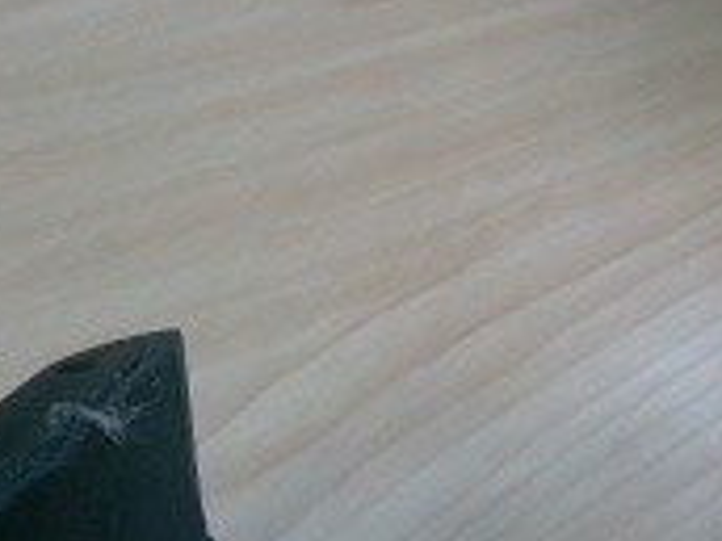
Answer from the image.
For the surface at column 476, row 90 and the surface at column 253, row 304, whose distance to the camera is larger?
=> the surface at column 476, row 90
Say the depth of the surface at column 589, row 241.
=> 17.6 centimetres
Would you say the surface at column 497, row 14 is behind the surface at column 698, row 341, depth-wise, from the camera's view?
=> yep
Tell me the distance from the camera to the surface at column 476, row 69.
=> 21.4 centimetres
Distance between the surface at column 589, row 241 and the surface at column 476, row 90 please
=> 5.2 centimetres
